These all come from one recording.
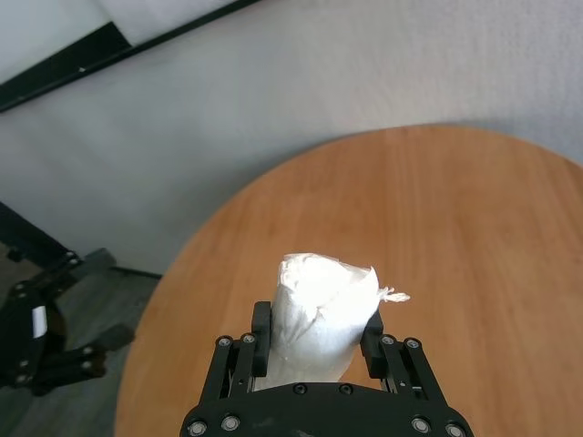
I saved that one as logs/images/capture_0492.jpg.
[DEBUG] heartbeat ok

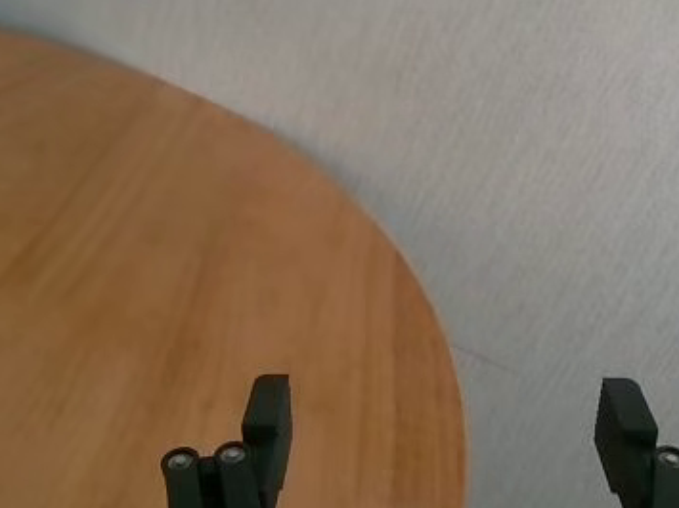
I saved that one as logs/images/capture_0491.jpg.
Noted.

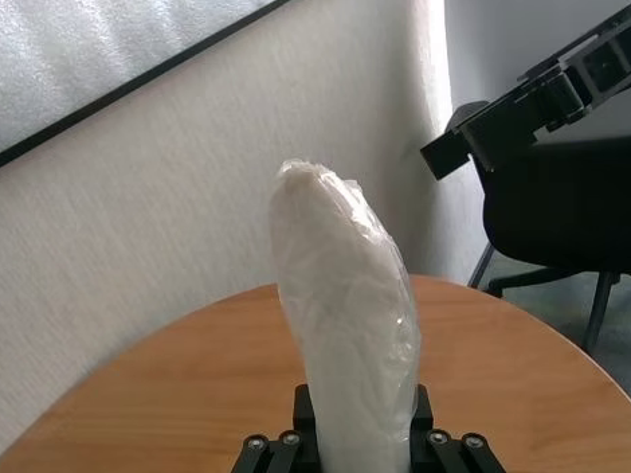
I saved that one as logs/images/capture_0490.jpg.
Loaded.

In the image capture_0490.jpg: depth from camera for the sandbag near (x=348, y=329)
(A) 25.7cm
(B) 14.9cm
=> B
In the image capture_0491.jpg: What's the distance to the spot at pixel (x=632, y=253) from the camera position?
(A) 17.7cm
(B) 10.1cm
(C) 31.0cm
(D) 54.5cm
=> D
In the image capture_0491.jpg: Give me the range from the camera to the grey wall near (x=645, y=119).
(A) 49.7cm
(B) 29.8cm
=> A
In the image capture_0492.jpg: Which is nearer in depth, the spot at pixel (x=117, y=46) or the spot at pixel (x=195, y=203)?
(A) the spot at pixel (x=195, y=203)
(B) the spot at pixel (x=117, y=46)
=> B
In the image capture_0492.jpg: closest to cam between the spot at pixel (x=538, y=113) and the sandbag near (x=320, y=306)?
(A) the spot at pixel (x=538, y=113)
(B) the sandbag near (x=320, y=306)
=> B
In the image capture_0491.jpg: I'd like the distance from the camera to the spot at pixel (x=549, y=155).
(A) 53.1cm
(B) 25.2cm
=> A
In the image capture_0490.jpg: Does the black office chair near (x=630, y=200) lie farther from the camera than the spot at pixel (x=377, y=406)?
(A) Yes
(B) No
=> A
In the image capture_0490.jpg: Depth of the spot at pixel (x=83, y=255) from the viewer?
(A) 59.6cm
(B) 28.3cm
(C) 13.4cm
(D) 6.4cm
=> A
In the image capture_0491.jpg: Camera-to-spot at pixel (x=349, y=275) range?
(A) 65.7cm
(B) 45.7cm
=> B
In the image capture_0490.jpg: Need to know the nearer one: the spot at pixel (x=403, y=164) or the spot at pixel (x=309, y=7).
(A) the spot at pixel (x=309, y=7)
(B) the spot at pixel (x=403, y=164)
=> A
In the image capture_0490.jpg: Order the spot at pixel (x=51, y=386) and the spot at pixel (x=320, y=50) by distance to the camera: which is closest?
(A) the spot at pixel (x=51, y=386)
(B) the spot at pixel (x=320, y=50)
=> A
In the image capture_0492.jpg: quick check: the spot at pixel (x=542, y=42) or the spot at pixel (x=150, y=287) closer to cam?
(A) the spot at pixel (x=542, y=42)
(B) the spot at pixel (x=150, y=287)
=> A
